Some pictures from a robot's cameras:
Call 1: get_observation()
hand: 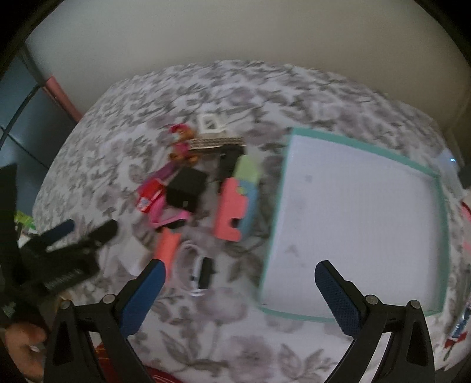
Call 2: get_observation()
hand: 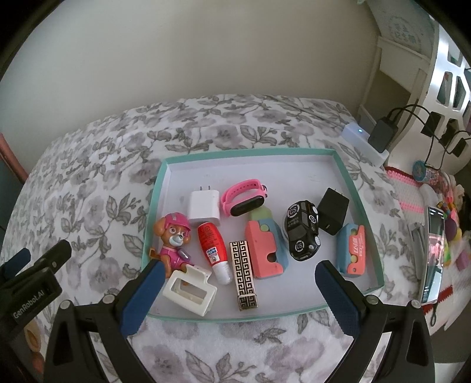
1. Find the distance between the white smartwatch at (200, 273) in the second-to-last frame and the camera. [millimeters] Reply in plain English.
The white smartwatch at (200, 273) in the second-to-last frame appears at a camera distance of 177 mm.
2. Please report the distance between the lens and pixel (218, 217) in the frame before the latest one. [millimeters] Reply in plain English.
Looking through the camera, pixel (218, 217) in the frame before the latest one is about 203 mm away.
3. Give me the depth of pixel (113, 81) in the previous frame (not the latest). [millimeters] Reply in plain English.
The depth of pixel (113, 81) in the previous frame (not the latest) is 563 mm.
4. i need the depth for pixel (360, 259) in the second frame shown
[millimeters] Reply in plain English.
Judging by eye, pixel (360, 259) in the second frame shown is 184 mm from the camera.
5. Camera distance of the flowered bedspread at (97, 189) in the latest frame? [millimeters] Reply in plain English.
The range from the camera to the flowered bedspread at (97, 189) in the latest frame is 289 mm.
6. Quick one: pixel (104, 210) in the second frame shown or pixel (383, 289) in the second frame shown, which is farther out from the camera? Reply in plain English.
Of the two, pixel (383, 289) in the second frame shown and pixel (104, 210) in the second frame shown, the farther is pixel (104, 210) in the second frame shown.
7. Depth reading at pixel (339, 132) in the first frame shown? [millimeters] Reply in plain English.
The estimated depth of pixel (339, 132) in the first frame shown from the camera is 252 mm.
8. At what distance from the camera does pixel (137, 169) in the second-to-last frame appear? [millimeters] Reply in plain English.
Along the camera's viewing axis, pixel (137, 169) in the second-to-last frame is 287 mm out.
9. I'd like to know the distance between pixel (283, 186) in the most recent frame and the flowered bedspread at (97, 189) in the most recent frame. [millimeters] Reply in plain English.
A straight line from pixel (283, 186) in the most recent frame to the flowered bedspread at (97, 189) in the most recent frame would be 361 mm long.
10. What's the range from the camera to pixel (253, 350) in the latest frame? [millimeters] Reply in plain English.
Pixel (253, 350) in the latest frame is at a depth of 159 mm.
